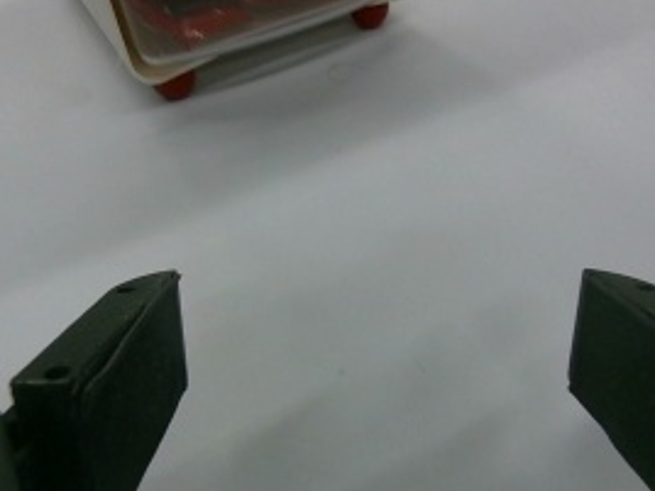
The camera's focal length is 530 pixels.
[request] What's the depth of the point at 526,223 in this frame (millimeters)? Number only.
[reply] 161
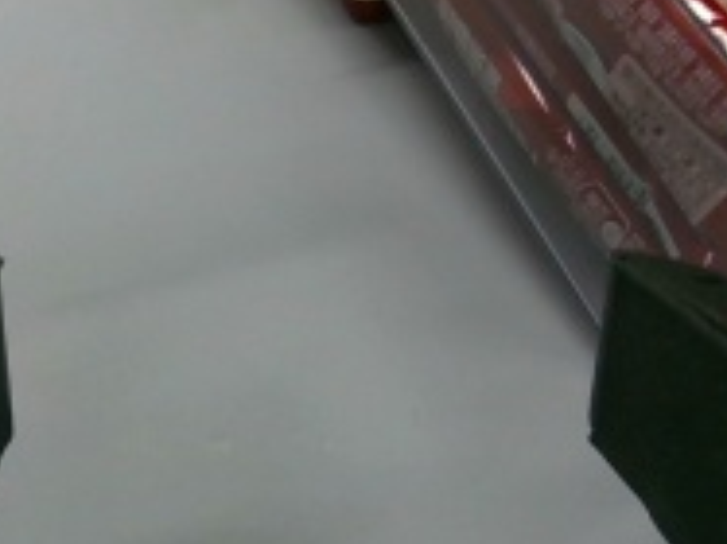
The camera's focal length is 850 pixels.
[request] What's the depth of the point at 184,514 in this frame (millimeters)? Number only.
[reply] 135
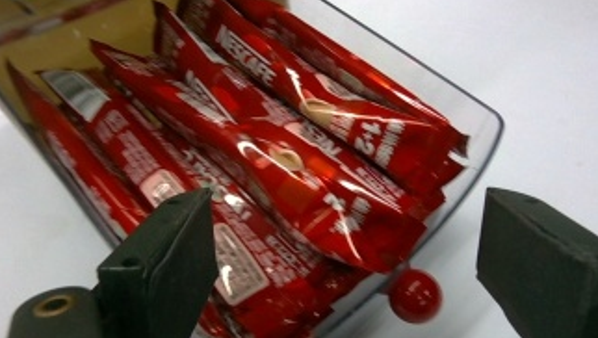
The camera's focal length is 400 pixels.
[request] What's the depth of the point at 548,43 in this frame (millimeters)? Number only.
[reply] 262
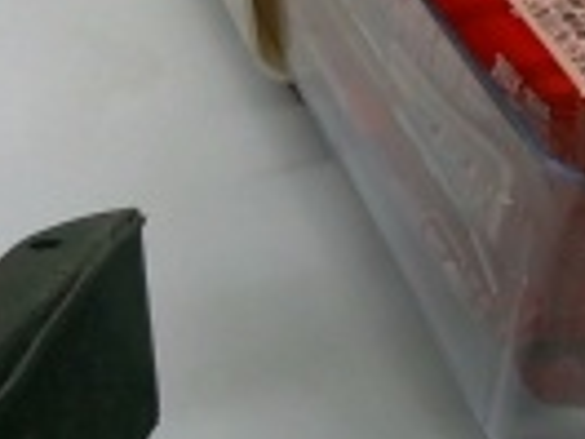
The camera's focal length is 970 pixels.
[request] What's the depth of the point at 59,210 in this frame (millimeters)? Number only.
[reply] 191
